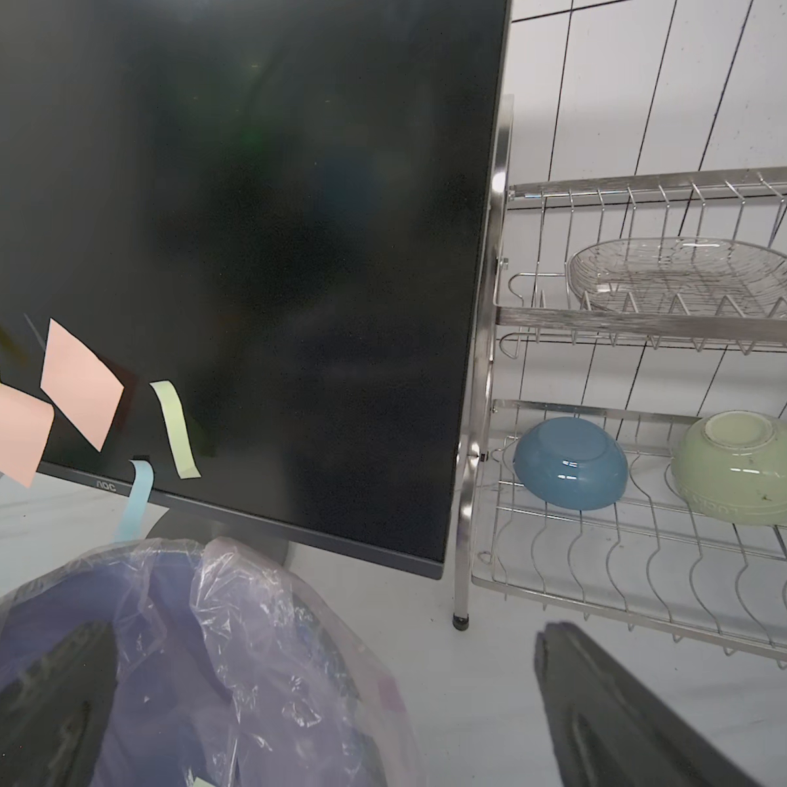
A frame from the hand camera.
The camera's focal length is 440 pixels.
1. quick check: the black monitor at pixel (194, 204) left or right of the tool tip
In the photo, the black monitor at pixel (194, 204) is found to the left of the gripper.
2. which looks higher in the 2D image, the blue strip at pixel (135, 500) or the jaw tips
The blue strip at pixel (135, 500) is higher in the 2D image.
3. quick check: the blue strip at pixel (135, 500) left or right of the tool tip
In the photo, the blue strip at pixel (135, 500) is found to the left of the gripper.
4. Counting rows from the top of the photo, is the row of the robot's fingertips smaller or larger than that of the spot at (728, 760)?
The row number is smaller for the robot's fingertips.
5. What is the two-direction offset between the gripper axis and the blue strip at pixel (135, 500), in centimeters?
The in-plane displacement from the gripper axis to the blue strip at pixel (135, 500) amounts to 16.2 cm left and 14.9 cm down.
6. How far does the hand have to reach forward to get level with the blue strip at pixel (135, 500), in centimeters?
Along the gripper's pointing direction, the blue strip at pixel (135, 500) lies ahead of the fingertips by 22.6 cm.
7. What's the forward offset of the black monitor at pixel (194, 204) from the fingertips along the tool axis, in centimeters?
Looking down the gripper's axis, the fingertips are behind the black monitor at pixel (194, 204) by 19.6 cm.
